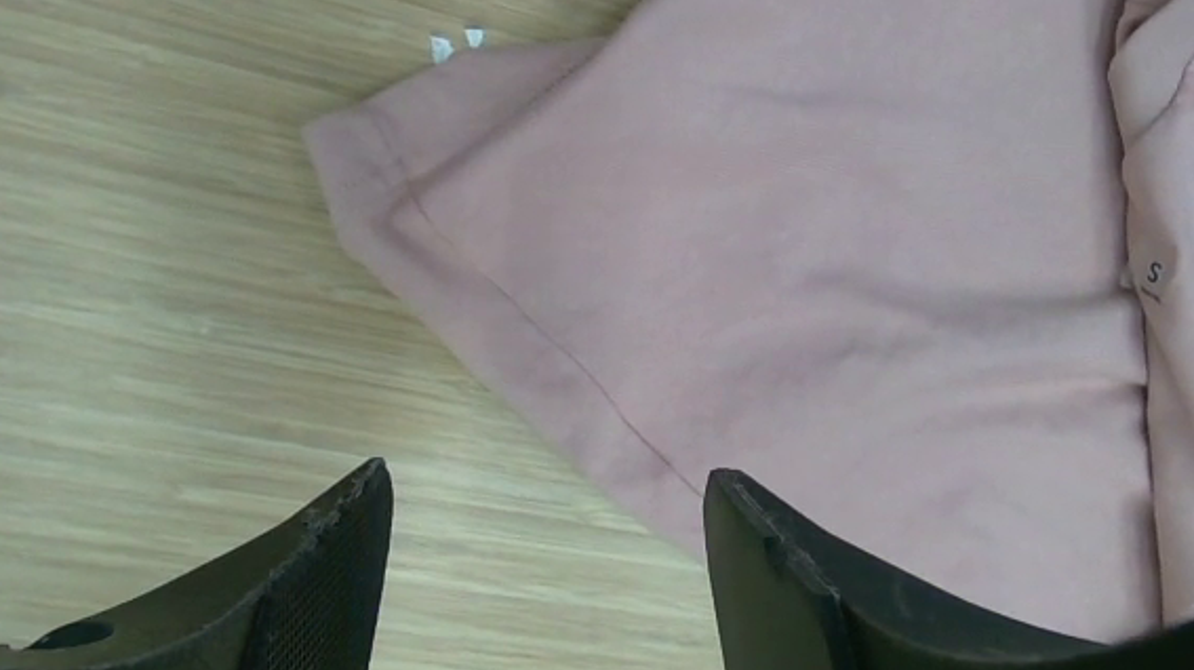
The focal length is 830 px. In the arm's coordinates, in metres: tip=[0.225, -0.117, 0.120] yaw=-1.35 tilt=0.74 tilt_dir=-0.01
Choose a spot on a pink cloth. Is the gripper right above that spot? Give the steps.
Pink cloth: pixel (788, 234)
Spot straight below the gripper: (485, 393)
Offset right in the image ≈ 0.098 m
Offset up in the image ≈ 0.048 m
Image right, in the arm's axes = (cos(yaw), sin(yaw)) = (cos(-1.35), sin(-1.35)) = (0.219, -0.976)
Image up, in the arm's axes = (-sin(yaw), cos(yaw)) = (0.976, 0.219)
Move = offset right × image right + offset up × image up = 0.098 × (0.219, -0.976) + 0.048 × (0.976, 0.219) = (0.068, -0.085) m
Target = tip + move = (0.225, -0.117) + (0.068, -0.085) = (0.293, -0.202) m
Distance to move = √(0.068² + (-0.085)²) = 0.109 m
Lined up (within 0.02 m)? 0.109 ≥ 0.02, so no
